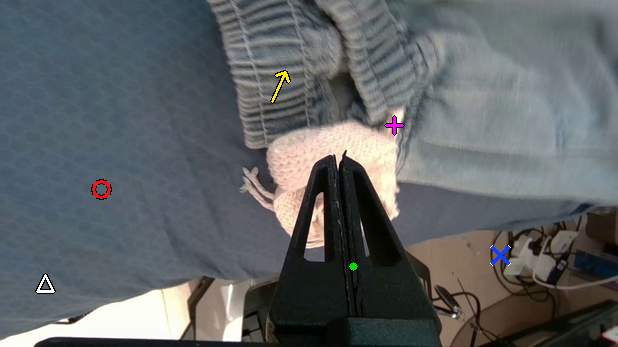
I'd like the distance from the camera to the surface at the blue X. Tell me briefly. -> It's 42.5 inches away.
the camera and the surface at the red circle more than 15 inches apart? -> no
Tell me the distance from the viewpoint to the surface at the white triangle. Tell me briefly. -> Approximately 7.5 inches.
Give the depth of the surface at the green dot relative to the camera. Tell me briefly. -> Roughly 3.2 inches from the viewpoint.
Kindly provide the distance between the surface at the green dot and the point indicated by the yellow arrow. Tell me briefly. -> Estimated: 3.9 inches.
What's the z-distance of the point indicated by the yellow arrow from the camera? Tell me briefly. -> The depth is 5.8 inches.
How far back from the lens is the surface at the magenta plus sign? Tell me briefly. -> Estimated at 5.8 inches.
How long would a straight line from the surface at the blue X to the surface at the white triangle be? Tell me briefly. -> 48.3 inches or so.
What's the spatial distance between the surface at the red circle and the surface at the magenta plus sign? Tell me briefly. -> My estimate is 6.6 inches.
